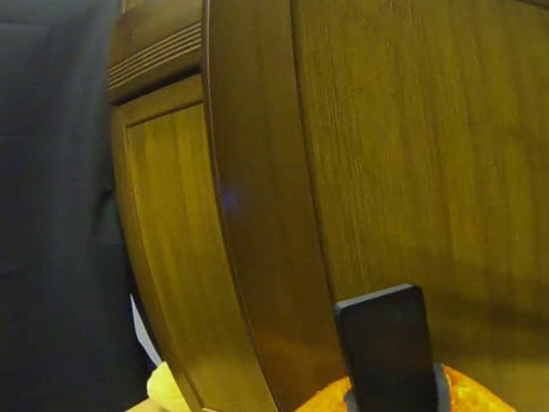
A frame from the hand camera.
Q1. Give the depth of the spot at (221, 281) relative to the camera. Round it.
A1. Its depth is about 42 cm.

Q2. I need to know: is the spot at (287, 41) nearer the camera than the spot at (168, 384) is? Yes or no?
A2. Yes

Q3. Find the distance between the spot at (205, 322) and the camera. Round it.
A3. The spot at (205, 322) sits about 45 cm away.

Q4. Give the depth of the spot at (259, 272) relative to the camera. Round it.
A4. Approximately 15 cm.

